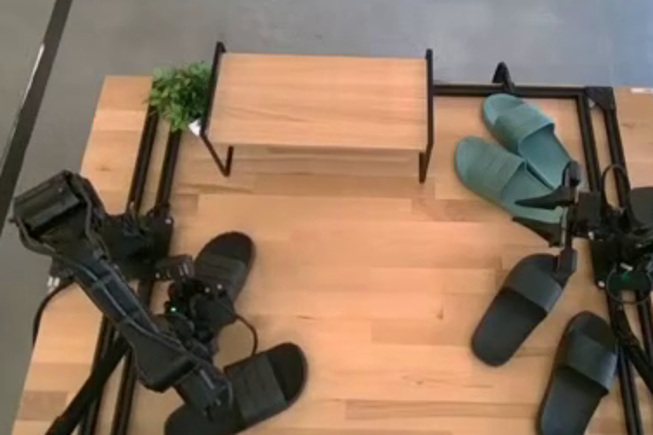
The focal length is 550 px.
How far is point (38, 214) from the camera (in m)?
0.658
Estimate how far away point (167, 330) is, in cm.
72.3
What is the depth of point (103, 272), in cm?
65.8
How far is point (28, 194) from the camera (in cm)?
66.4
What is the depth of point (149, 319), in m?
0.698
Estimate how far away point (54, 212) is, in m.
0.664
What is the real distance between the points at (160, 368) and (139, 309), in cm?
8.6
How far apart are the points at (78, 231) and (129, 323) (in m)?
0.165
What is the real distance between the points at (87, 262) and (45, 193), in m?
0.102
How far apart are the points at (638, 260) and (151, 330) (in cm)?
75.9
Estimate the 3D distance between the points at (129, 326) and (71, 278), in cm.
9.4
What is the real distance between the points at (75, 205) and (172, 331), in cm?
20.3
